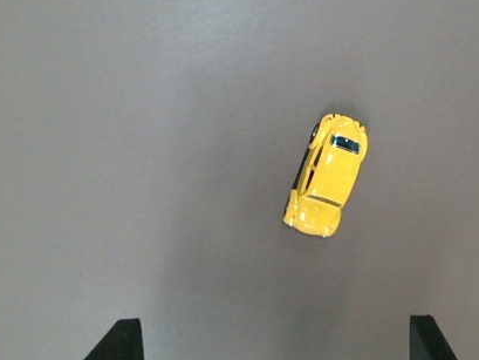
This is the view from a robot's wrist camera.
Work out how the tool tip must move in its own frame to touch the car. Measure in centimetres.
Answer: It's 3.0 cm to the right, 2.1 cm up and 21.4 cm forward.
